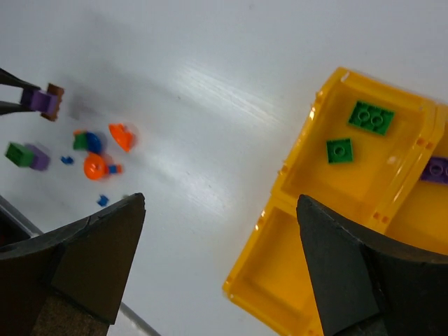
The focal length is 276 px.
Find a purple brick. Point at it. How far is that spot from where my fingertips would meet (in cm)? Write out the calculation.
Where the fingertips would meet: pixel (219, 200), depth ≈ 14.9 cm
Purple brick: pixel (437, 170), depth ≈ 32.7 cm
Forward = object depth - fingertip depth = 32.7 - 14.9 = 17.8 cm
Right of the fingertips ≈ 25.5 cm
Down from the fingertips ≈ -1.4 cm
Straight-line distance = sqrt(forward^2 + right^2 + down^2) = sqrt(17.8^2 + 25.5^2 + (-1.4)^2) = 31.1 cm
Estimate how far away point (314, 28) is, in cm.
38.5
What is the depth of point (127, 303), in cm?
49.9
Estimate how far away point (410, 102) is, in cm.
31.4
